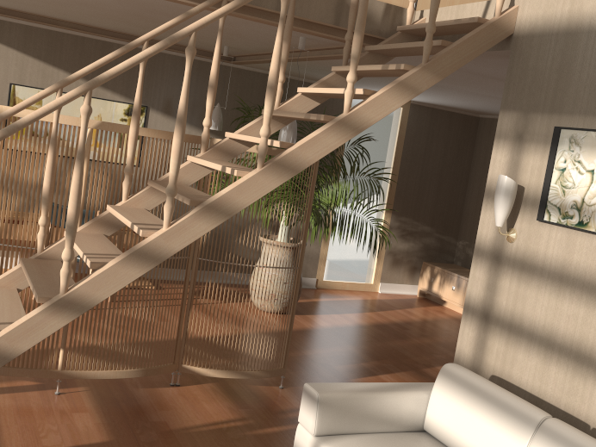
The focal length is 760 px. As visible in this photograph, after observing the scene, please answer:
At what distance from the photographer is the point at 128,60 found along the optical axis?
341 cm

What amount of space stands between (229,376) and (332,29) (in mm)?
2374

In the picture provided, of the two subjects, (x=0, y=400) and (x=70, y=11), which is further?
(x=70, y=11)

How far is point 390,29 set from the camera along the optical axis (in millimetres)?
5094

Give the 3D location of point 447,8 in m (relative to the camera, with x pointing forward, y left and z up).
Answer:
(4.82, -0.95, 1.37)

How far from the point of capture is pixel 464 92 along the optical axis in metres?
7.11

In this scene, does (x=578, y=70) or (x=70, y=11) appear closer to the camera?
(x=578, y=70)

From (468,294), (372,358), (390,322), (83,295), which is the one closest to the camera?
(83,295)

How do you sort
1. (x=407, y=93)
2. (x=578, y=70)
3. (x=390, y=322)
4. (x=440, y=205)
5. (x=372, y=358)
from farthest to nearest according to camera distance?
(x=440, y=205)
(x=390, y=322)
(x=372, y=358)
(x=407, y=93)
(x=578, y=70)

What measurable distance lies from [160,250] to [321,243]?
557 centimetres

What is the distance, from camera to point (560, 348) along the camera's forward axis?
3670mm

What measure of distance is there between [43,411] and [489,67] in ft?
11.5

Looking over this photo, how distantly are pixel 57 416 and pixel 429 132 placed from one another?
6.34 metres

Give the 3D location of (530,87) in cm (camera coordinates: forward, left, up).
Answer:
(404, -125, 73)

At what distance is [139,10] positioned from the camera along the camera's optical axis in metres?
5.83

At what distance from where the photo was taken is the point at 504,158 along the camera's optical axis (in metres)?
4.18

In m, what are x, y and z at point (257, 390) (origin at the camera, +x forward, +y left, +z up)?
(5.20, 0.27, -1.14)

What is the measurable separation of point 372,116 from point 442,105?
548 cm

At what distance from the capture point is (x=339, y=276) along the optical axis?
9.28 meters

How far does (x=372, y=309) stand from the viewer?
27.6 ft

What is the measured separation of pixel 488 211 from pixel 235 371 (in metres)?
1.99

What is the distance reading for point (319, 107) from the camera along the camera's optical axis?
28.8 feet
